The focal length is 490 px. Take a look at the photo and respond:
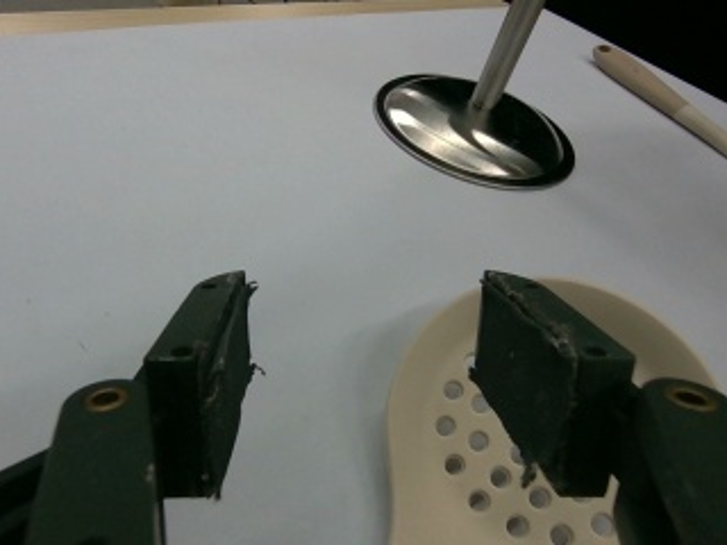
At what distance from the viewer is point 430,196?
0.293 meters

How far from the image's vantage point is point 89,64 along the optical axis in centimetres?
30.5

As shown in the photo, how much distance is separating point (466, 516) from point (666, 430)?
0.370 feet

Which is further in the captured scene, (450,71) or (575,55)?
(575,55)

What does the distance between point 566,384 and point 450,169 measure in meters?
0.253

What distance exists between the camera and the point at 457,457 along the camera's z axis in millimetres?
171

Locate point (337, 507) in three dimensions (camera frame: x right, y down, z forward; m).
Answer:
(-0.009, 0.076, 0.159)

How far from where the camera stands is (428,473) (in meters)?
0.163

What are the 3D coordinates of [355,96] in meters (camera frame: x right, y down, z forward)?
(-0.007, -0.127, 0.357)

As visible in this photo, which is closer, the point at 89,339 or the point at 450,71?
the point at 89,339

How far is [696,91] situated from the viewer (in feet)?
1.647

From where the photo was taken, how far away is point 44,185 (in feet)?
0.730

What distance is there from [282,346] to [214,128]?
6.28 inches

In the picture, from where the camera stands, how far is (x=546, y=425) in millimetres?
80

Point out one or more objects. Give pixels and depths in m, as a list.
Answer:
- slotted spoon [478, 453]: 0.169 m

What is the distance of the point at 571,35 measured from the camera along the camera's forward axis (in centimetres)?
58.7

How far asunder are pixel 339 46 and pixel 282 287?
0.276 meters

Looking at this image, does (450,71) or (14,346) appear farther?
(450,71)
